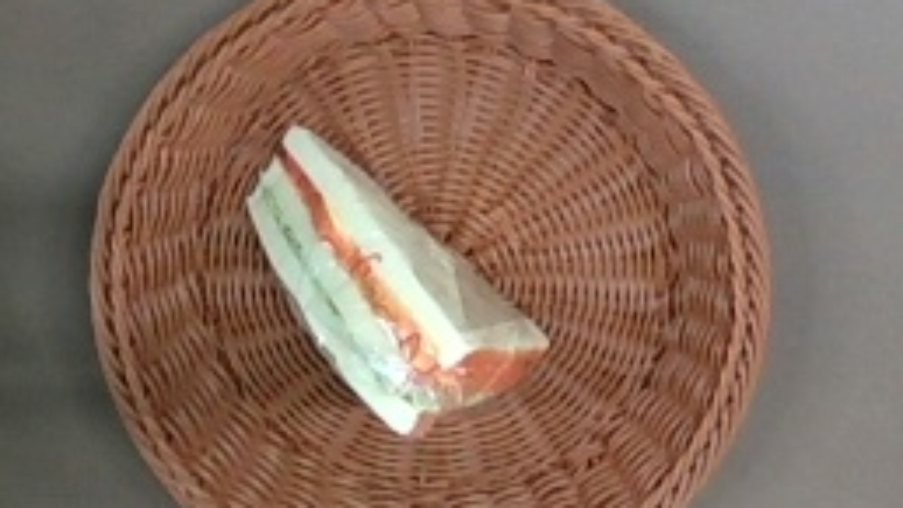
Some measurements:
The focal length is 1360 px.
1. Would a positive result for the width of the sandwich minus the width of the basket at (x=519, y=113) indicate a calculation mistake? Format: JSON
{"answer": "yes"}
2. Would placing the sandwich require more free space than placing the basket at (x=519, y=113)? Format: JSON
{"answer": "no"}
